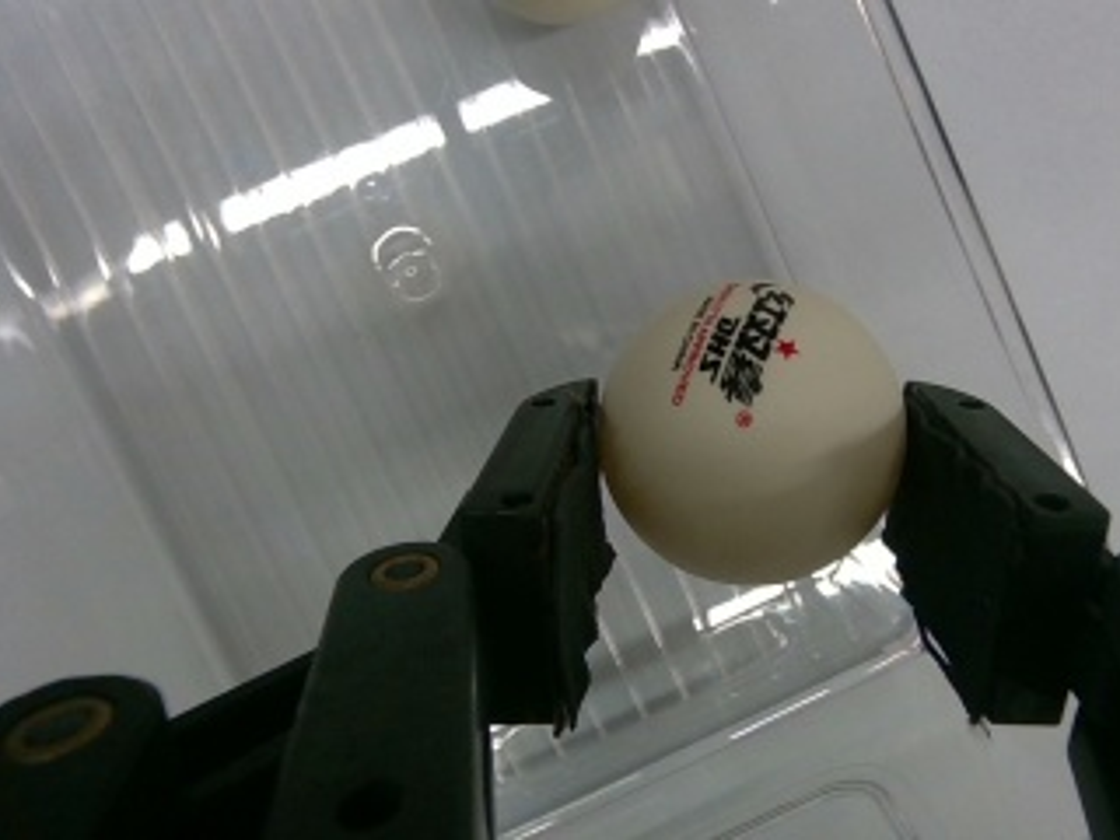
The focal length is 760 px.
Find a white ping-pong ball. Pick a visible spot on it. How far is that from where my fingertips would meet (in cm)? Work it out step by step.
Where the fingertips would meet: pixel (748, 464), depth ≈ 11.2 cm
White ping-pong ball: pixel (750, 435), depth ≈ 8.7 cm
Ahead = object depth − fingertip depth = 8.7 − 11.2 = -2.5 cm
Right of the fingertips ≈ -0.2 cm
Down from the fingertips ≈ -0.5 cm
Straight-line distance = √(ahead² + right² + down²) = √((-2.5)² + (-0.2)² + (-0.5)²) = 2.6 cm
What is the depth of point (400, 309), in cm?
16.4
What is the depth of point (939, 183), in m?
0.173
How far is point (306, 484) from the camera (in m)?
0.165
